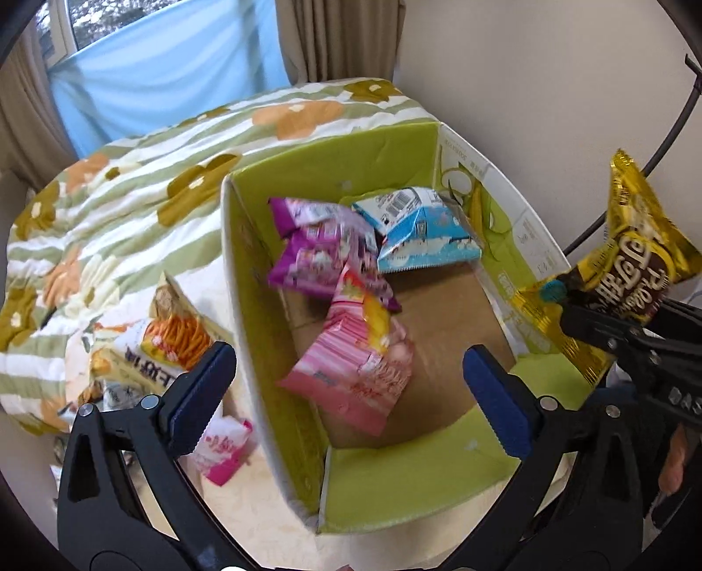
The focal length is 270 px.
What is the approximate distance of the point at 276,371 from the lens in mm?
195

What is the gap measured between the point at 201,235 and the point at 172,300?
43.3cm

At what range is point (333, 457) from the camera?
217 mm

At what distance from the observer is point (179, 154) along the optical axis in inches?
29.81

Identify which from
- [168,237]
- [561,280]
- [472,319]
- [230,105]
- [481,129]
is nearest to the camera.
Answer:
[561,280]

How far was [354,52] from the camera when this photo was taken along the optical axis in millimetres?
996

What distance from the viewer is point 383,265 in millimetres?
251

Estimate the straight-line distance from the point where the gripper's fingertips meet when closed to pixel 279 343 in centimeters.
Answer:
12.6

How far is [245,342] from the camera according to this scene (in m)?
0.163

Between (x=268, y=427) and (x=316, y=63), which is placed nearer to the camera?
(x=268, y=427)

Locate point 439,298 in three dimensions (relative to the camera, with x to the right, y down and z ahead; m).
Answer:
(0.105, 0.028, 0.304)

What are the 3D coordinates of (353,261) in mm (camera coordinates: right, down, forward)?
(2, -12, 236)

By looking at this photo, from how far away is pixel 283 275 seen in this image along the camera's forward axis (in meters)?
0.236

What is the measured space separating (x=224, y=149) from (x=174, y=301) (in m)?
0.717

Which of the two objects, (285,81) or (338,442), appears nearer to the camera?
(338,442)

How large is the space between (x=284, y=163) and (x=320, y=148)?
0.133 ft

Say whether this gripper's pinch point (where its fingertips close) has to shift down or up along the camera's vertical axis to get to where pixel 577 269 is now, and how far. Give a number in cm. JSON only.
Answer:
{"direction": "up", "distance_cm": 3.8}

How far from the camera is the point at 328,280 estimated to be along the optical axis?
0.787 ft

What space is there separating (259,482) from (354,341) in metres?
0.203

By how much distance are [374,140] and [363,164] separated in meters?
0.031

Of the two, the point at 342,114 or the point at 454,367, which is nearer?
the point at 454,367

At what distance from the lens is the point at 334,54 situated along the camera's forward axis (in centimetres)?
96.4

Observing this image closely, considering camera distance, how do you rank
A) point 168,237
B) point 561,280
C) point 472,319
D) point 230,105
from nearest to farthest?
point 561,280 < point 472,319 < point 168,237 < point 230,105

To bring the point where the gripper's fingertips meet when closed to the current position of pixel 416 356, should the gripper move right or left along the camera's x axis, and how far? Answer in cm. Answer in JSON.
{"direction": "right", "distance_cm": 7.2}

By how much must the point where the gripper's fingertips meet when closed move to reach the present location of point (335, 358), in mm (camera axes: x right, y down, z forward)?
(-12, 29, 68)

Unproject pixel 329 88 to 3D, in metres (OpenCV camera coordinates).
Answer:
(-0.095, -0.819, 0.962)

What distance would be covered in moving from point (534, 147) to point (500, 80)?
254 mm
